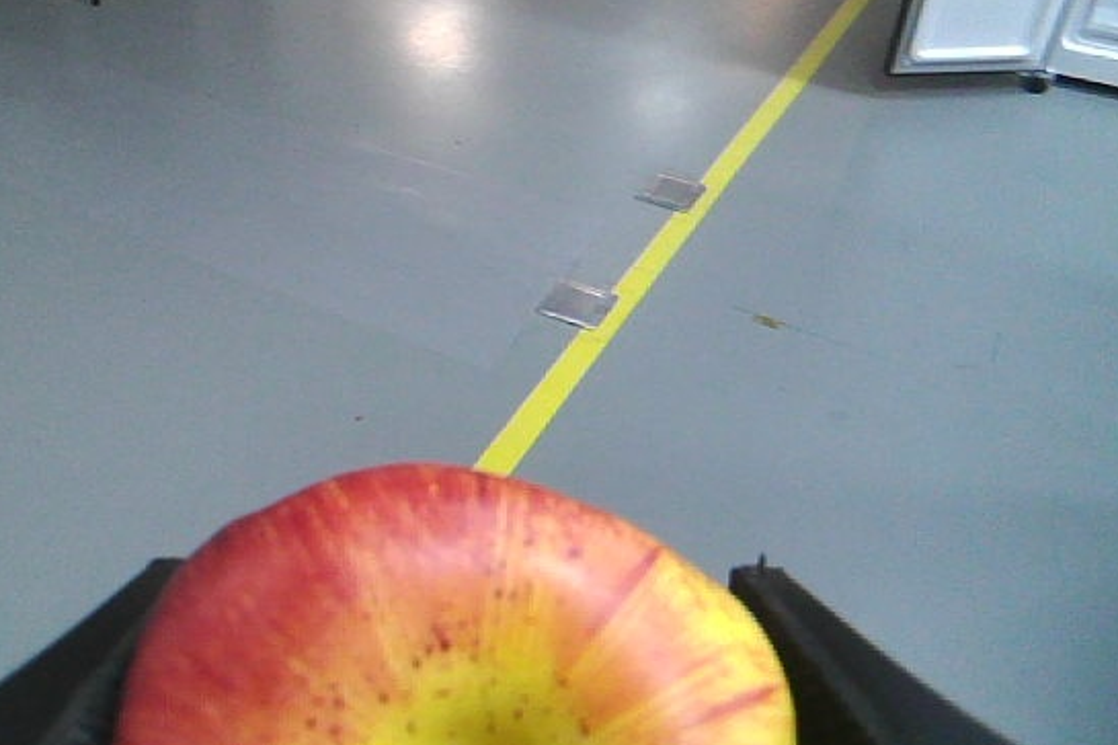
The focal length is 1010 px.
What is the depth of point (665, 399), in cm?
168.3
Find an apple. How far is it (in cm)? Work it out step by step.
Pixel: (425, 686)
Edges: (126, 685), (786, 685)
Span in the image = 786 − 126 = 660 px
True span ≈ 6.2 cm
Distance = focal length × true span / span in the image = 1010 × 6.2 / 660 = 9.5 cm
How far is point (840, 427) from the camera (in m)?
1.62
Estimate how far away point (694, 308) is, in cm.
186.6
